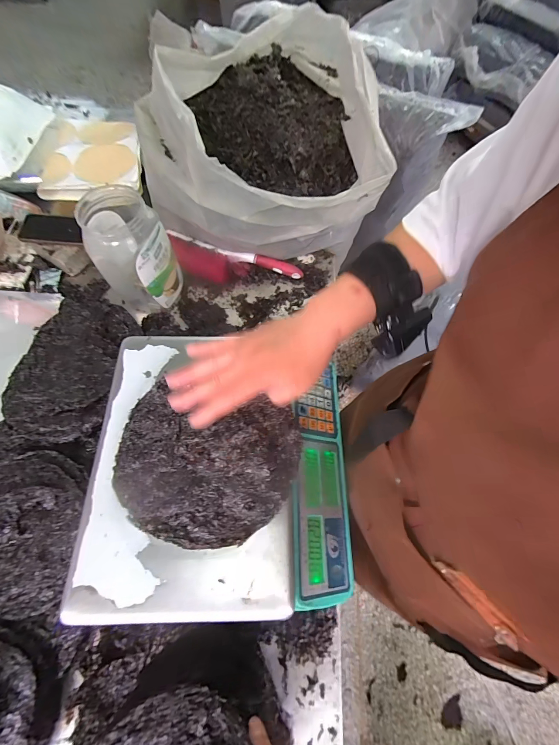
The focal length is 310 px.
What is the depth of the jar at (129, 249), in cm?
60.8
